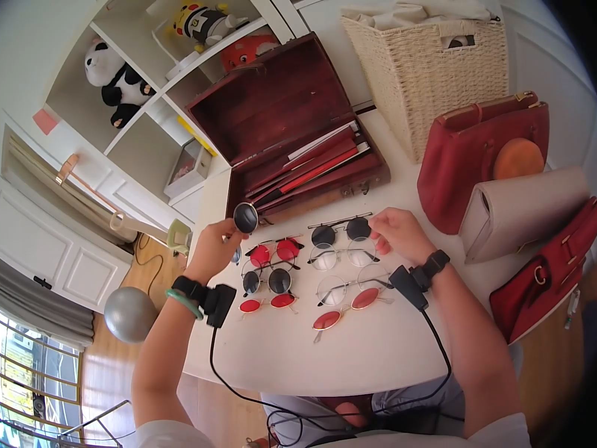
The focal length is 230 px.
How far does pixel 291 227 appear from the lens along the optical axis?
0.475 meters

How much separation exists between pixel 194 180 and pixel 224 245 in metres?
0.519

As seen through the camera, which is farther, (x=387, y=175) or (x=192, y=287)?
(x=387, y=175)

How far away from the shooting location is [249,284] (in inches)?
18.15

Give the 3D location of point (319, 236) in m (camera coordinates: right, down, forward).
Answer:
(0.040, 0.024, 0.436)

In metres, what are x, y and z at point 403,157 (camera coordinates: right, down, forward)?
(0.238, -0.144, 0.461)

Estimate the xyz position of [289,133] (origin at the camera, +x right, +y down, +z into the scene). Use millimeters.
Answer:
(-21, -248, 599)

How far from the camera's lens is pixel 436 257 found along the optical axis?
0.271 meters

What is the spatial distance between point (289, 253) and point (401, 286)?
235 millimetres

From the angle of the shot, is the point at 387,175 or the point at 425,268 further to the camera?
the point at 387,175

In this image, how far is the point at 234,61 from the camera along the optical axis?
557mm

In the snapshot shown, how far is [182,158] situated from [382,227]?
0.873m

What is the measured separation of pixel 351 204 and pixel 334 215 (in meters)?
0.041

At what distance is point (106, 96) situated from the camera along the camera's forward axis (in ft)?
1.521

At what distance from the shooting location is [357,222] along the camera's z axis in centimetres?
42.0

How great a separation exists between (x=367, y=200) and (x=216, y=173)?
0.519 m

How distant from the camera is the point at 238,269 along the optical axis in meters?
0.473

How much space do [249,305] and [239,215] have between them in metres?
0.180

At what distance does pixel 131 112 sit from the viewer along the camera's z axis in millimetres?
526

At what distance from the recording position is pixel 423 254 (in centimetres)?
28.6
